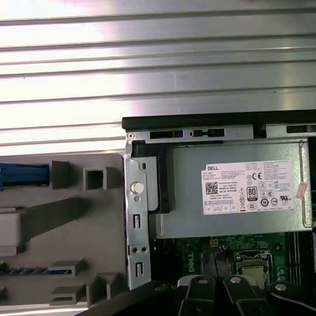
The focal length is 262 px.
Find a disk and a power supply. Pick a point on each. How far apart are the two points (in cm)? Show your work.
Disk: pixel (18, 173), depth ≈ 27.6 cm
Power supply: pixel (231, 191), depth ≈ 22.1 cm
Gap in the image plane ≈ 22.2 cm
Depth gap = 27.6 − 22.1 = 5.5 cm
Total distance = √(gap in the image plane² + depth gap²) = √(22.2² + 5.5²) = 22.9 cm
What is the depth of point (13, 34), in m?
0.379
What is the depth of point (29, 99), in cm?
37.7
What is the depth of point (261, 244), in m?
0.360
